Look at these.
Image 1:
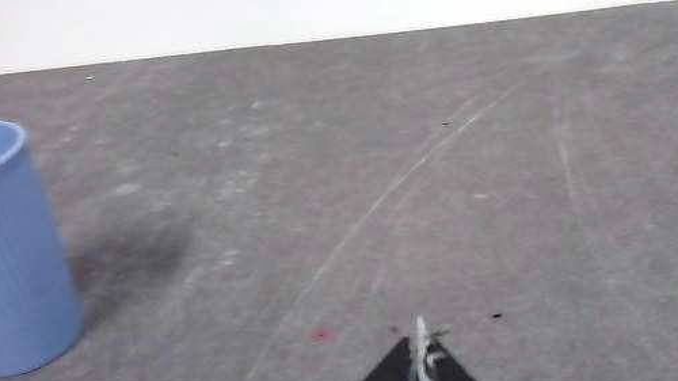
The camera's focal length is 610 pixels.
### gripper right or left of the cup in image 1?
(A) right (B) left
A

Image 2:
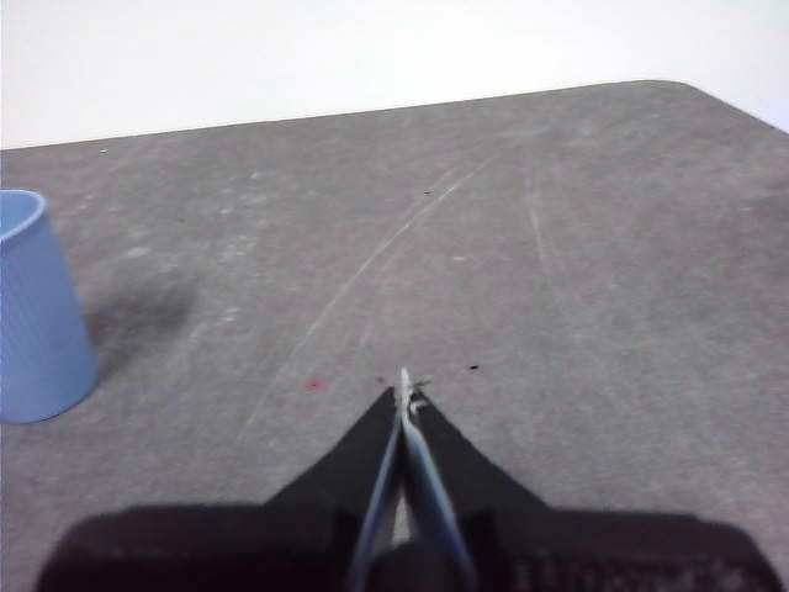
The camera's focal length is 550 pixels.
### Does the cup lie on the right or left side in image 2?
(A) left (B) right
A

